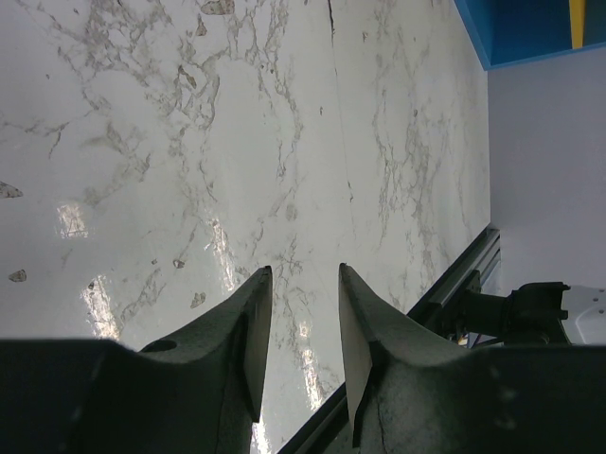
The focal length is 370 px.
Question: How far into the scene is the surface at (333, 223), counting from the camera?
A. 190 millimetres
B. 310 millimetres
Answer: B

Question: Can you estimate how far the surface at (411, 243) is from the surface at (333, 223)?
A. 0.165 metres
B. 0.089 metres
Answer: A

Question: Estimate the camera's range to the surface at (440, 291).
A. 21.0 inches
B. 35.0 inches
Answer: A

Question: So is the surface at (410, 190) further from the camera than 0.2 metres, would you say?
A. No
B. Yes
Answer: B

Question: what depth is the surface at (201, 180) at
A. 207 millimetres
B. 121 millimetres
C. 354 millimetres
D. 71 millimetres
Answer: A

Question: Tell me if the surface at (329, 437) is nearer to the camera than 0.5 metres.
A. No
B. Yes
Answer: B

